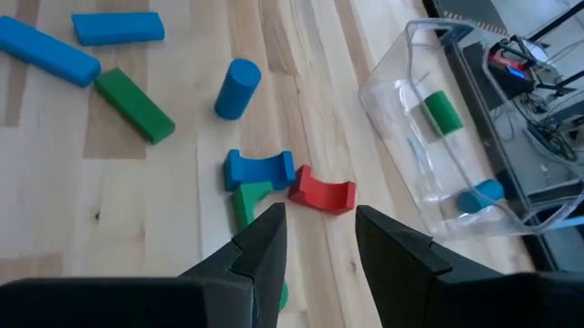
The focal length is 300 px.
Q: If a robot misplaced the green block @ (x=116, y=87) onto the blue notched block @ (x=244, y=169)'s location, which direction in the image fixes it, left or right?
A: Left.
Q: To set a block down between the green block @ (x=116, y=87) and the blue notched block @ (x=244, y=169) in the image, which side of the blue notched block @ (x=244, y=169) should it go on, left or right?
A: Left.
